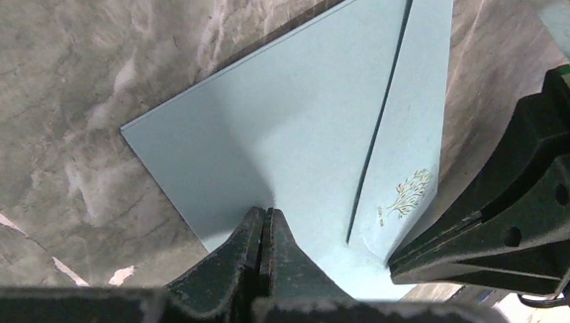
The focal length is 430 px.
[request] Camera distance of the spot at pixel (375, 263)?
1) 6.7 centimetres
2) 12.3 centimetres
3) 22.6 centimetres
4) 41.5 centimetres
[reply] 3)
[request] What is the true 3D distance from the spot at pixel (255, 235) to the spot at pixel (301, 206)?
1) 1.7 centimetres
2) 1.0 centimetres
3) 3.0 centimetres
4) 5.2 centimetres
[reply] 4)
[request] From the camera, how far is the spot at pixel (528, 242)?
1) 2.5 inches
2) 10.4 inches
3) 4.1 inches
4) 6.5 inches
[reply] 4)
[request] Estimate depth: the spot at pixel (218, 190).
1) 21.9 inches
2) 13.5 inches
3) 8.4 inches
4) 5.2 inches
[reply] 4)
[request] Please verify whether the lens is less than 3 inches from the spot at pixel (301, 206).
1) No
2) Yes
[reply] 1)
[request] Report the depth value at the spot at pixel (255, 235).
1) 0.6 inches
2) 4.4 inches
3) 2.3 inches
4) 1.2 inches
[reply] 2)
